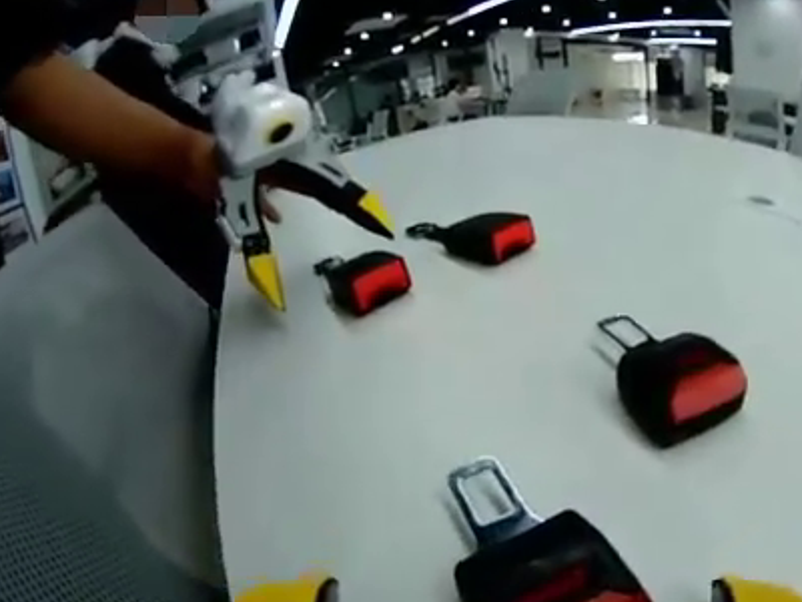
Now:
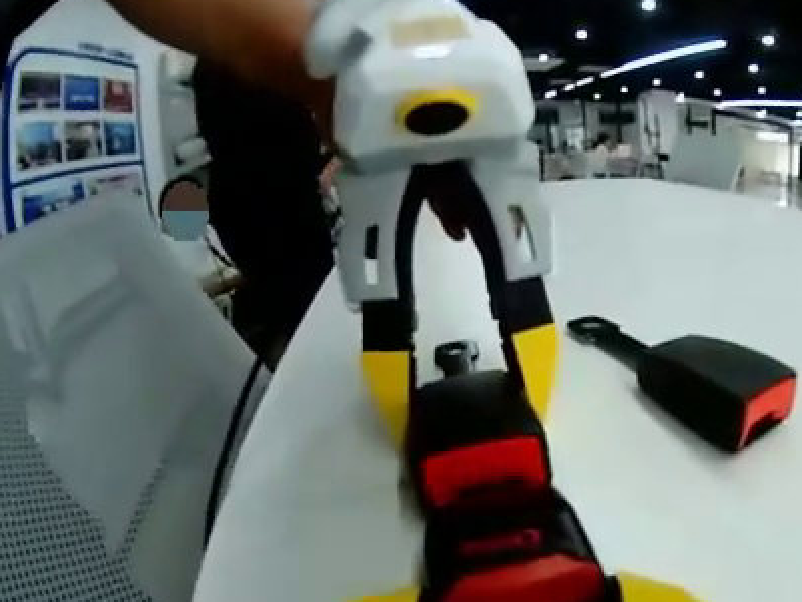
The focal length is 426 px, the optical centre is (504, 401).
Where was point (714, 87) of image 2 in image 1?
[563, 18]
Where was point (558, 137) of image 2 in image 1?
[409, 88]
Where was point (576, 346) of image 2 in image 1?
[412, 240]
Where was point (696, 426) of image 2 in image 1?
[475, 257]
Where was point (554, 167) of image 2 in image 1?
[407, 118]
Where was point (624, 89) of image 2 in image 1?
[471, 32]
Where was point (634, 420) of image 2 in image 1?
[443, 265]
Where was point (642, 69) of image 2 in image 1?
[488, 11]
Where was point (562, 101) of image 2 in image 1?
[410, 53]
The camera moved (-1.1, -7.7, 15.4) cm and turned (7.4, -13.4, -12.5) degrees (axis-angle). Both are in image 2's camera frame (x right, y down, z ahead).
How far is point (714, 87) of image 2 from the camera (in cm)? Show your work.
Same point in image 1: (563, 18)
Lens distortion: too large to triangulate
Depth by eye ≈ 425.0 cm
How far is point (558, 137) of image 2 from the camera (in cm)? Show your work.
Same point in image 1: (409, 88)
Lens distortion: too large to triangulate
Depth by eye ≈ 528.3 cm
